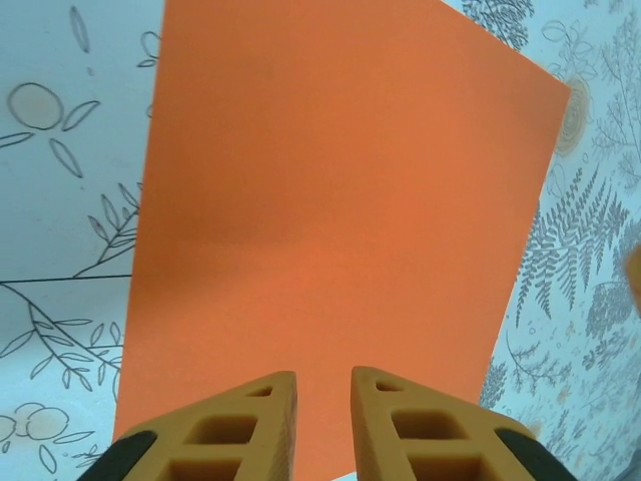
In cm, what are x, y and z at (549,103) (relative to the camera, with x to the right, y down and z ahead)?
(11.4, -6.7, 19.2)

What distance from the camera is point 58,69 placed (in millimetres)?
83

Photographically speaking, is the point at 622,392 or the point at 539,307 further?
the point at 622,392

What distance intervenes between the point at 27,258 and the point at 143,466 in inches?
2.34

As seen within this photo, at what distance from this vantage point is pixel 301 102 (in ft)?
0.38

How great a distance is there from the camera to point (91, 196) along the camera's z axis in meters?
0.09

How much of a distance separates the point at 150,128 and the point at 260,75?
0.03 meters

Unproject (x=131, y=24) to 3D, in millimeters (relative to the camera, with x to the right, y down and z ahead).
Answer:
(-41, -49, 88)

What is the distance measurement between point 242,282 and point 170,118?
51 mm

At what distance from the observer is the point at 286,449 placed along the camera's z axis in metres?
0.07

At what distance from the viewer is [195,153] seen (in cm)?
10.3

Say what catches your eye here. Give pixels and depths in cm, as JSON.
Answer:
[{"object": "paper", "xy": [341, 191], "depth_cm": 13.3}]

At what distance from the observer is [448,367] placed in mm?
203

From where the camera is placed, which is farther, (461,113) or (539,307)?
(539,307)

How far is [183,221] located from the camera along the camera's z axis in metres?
0.11

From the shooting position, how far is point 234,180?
111mm

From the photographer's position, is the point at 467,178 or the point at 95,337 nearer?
the point at 95,337

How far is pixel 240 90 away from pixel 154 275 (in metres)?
0.06
